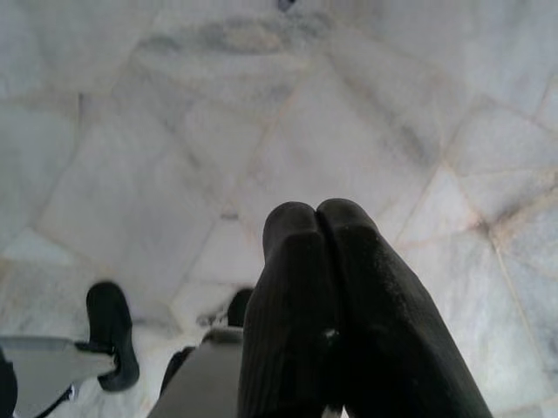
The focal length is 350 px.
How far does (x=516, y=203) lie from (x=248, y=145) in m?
0.497

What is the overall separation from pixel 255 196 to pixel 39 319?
450 mm

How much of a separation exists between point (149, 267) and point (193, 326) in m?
0.131

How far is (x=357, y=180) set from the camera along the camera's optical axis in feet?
2.101

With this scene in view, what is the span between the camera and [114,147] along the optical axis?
665 mm

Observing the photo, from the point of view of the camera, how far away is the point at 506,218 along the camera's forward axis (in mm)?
631

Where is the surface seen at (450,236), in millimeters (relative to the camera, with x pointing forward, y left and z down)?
(631, -309, 60)

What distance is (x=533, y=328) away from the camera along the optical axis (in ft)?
2.014

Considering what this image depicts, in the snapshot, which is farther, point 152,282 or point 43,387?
point 152,282

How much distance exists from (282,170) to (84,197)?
1.229ft

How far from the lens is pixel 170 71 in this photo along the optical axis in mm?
676

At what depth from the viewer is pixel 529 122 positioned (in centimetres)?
64.4

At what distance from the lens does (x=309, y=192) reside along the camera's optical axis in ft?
2.098

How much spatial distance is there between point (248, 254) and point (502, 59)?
595 millimetres

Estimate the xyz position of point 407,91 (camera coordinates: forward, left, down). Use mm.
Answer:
(654, -240, -208)

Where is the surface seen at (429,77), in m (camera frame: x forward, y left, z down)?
(0.656, -0.281, -0.235)

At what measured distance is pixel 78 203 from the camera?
0.657m

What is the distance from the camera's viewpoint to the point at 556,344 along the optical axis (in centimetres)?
60.9

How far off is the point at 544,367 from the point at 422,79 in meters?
0.551

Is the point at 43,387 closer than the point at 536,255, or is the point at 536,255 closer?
the point at 43,387

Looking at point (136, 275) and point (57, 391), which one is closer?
point (57, 391)
